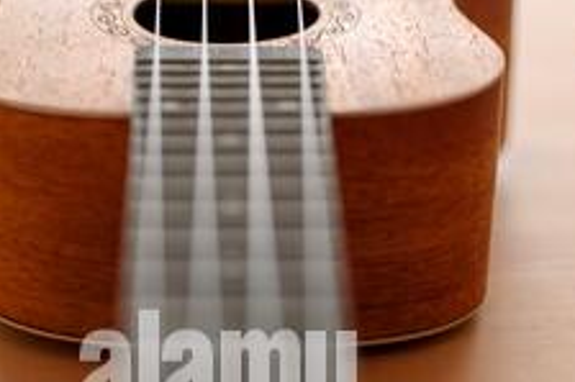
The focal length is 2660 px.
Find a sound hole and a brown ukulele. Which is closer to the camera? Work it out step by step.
Sound hole: pixel (224, 14), depth ≈ 65.9 cm
Brown ukulele: pixel (219, 221), depth ≈ 51.7 cm
Compare the depths: 51.7 < 65.9
Answer: brown ukulele
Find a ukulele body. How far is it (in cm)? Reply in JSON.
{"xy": [80, 88], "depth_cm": 57.2}
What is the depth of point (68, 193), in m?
0.567
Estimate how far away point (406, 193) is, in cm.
56.6
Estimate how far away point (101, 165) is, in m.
0.562
